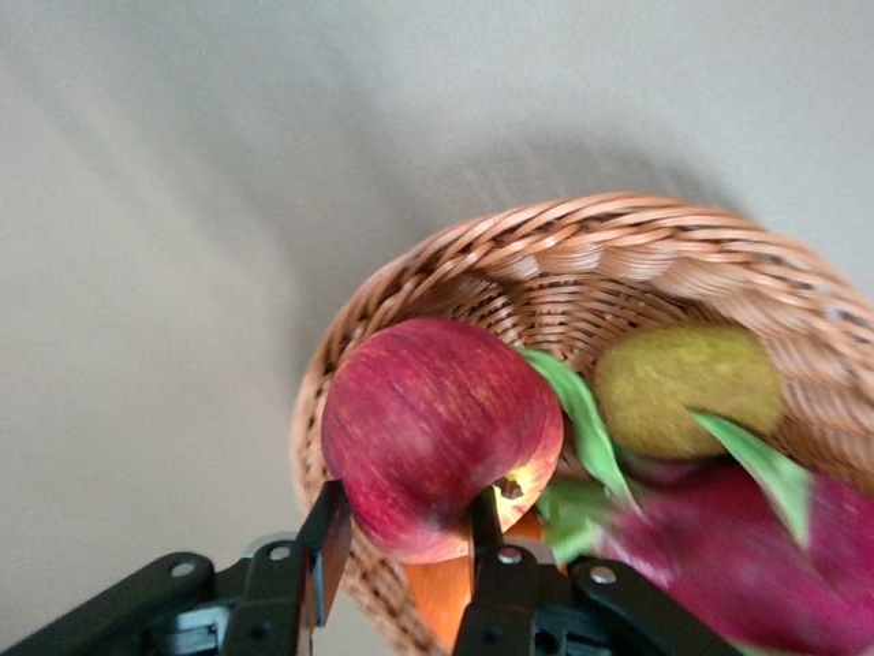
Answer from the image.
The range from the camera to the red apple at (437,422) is 14 cm.
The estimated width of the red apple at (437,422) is 6 cm.
